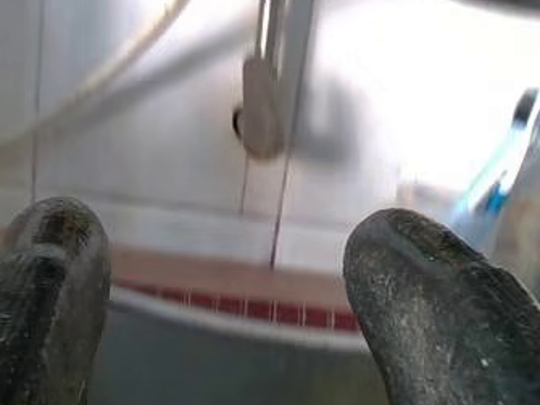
Any idea how far the spot at (131, 83) is from the spot at (70, 139)?
Options: 196 mm | 110 mm | 62 mm | 347 mm
Answer:
62 mm
Depth to the spot at (289, 165), please.
Options: 278 mm | 479 mm
Answer:
479 mm
300 mm — is the spot at (297, 365) closer than that to the camera?
Options: No | Yes
Answer:
No
From the camera, how far is the spot at (247, 381)?
Options: 2070 mm | 1221 mm | 720 mm | 425 mm
Answer:
425 mm
Q: distance between the spot at (290, 370) and the spot at (247, 381)?
Options: 58 mm | 29 mm | 115 mm
Answer:
29 mm
Find the depth of the spot at (131, 83).
Options: 1132 mm | 453 mm | 1790 mm | 716 mm
Answer:
453 mm
Could you estimate how far the spot at (290, 370) is from the camera?
Options: 266 mm | 423 mm | 167 mm
Answer:
423 mm
For the log: distance between the spot at (289, 165) and the spot at (297, 365)?
Options: 143 mm | 288 mm | 582 mm | 1175 mm
Answer:
143 mm
